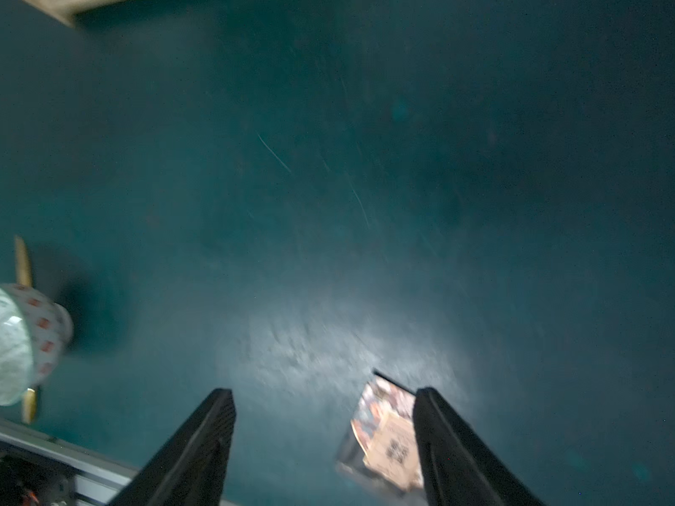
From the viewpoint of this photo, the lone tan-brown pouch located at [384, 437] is 0.23m away.
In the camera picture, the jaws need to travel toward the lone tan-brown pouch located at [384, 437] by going down.
